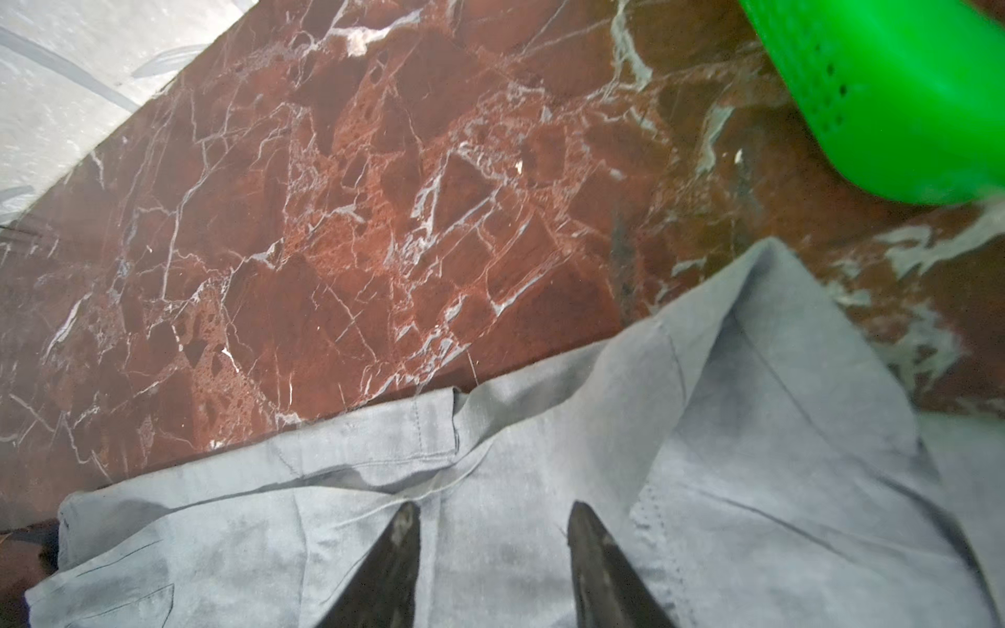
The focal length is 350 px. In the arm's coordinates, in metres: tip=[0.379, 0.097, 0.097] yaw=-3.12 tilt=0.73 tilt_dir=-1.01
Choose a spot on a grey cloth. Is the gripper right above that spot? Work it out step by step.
Grey cloth: pixel (727, 428)
Going straight down, the gripper lands at: (559, 450)
Gap right in the picture ≈ 0.067 m
Gap up in the picture ≈ 0.017 m
Picture right, in the arm's axes = (cos(yaw), sin(yaw)) = (cos(-3.12), sin(-3.12)) = (-1.000, -0.022)
Picture up, in the arm's axes = (-sin(yaw), cos(yaw)) = (0.022, -1.000)
Move = gap right × picture right + gap up × picture up = 0.067 × (-1.000, -0.022) + 0.017 × (0.022, -1.000) = (-0.067, -0.018) m
Target = tip + move = (0.379, 0.097) + (-0.067, -0.018) = (0.312, 0.079) m
Distance to move = √((-0.067)² + (-0.018)²) = 0.069 m
Lined up (within 0.02 m)? 0.069 ≥ 0.02, so no
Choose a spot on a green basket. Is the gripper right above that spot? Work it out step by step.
Green basket: pixel (891, 70)
Going straight down, the gripper lands at: (559, 450)
Gap right in the picture ≈ 0.099 m
Gap up in the picture ≈ 0.103 m
Picture right, in the arm's axes = (cos(yaw), sin(yaw)) = (cos(-3.12), sin(-3.12)) = (-1.000, -0.022)
Picture up, in the arm's axes = (-sin(yaw), cos(yaw)) = (0.022, -1.000)
Move = gap right × picture right + gap up × picture up = 0.099 × (-1.000, -0.022) + 0.103 × (0.022, -1.000) = (-0.097, -0.105) m
Target = tip + move = (0.379, 0.097) + (-0.097, -0.105) = (0.282, -0.008) m
Distance to move = √((-0.097)² + (-0.105)²) = 0.143 m
Lined up (within 0.02 m)? 0.143 ≥ 0.02, so no
